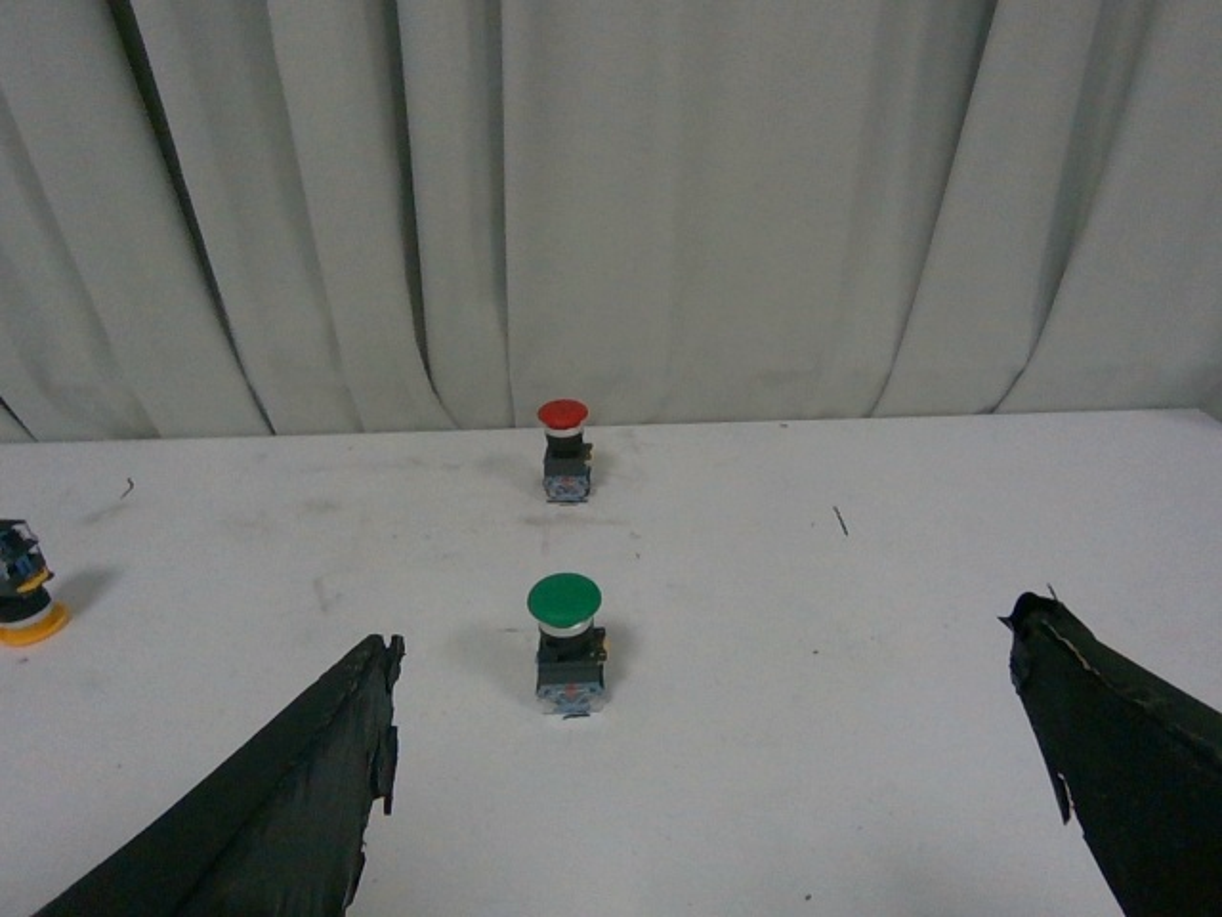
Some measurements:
[INFO] the green-capped button at (x=562, y=600) width, estimated: 0.04 metres
[INFO] more distant: the green-capped button at (x=562, y=600) or the red-capped button at (x=558, y=415): the red-capped button
